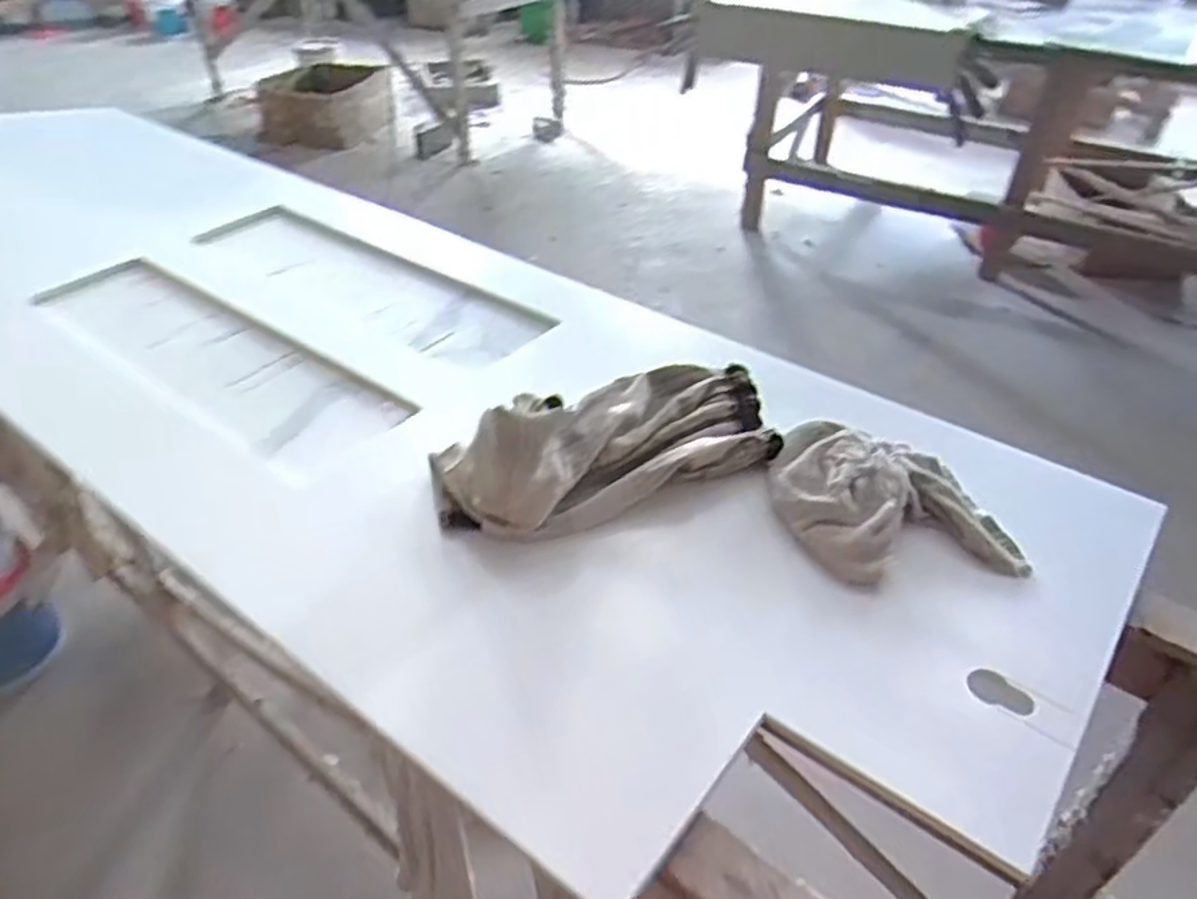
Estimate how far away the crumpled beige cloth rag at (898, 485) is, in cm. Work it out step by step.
Edge pixels: (766, 483), (1031, 567)
Real size ≈ 29.6 cm
Size in the image = √((1031 − 766)² + (567 − 483)²) = 278 px
Focal length ≈ 830 px
Distance = focal length × real size ÷ size in the image = 830 × 29.6 ÷ 278 = 88.4 cm
